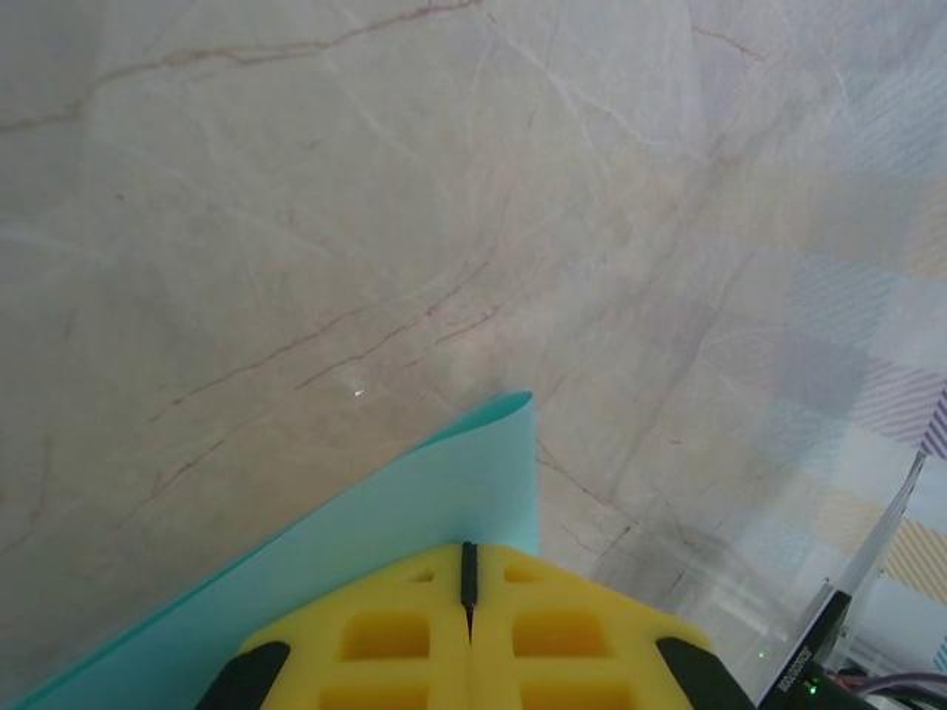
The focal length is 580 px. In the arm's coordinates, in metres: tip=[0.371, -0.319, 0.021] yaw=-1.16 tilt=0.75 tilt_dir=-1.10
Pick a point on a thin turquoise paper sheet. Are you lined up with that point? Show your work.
Thin turquoise paper sheet: at (465, 484)
Going straight down, the gripper lands at: (460, 569)
Gap right in the image ≈ 0.001 m
Gap up in the image ≈ 0.017 m
Image right, in the arm's axes = (cos(yaw), sin(yaw)) = (cos(-1.16), sin(-1.16)) = (0.399, -0.917)
Image up, in the arm's axes = (-sin(yaw), cos(yaw)) = (0.917, 0.399)
Move = gap right * image right + gap up * image up = 0.001 * (0.399, -0.917) + 0.017 * (0.917, 0.399) = (0.016, 0.006) m
New position = tip + move = (0.371, -0.319) + (0.016, 0.006) = (0.387, -0.313) m
Length of the move = sqrt(0.016^2 + 0.006^2) = 0.017 m
Lined up (within 0.02 m)? 0.017 < 0.02, so yes
